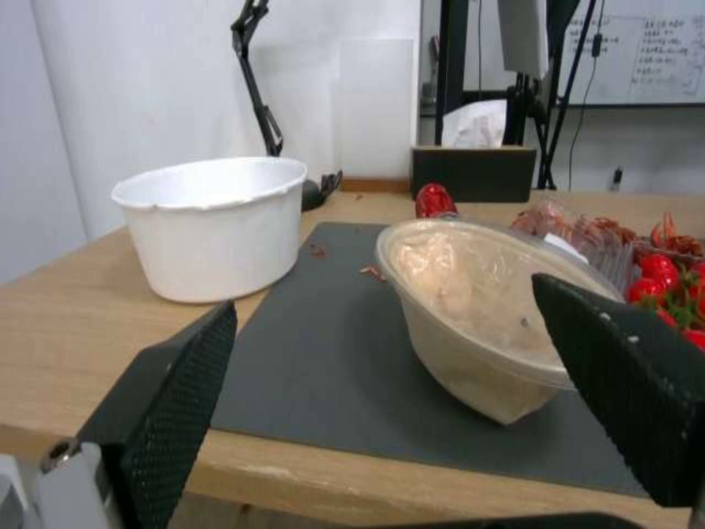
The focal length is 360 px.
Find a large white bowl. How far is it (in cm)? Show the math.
Pixel: (214, 222)
Edge pixels: (134, 244), (300, 215)
Apparent size = √((300 - 134)² + (244 - 215)²) = 169 px
Physical size ≈ 17.8 cm
Distance = focal length × physical size / apparent size = 360 × 17.8 / 169 = 37.9 cm
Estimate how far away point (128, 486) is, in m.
0.070
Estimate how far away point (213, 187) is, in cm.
53.8
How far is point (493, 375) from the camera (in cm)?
22.5
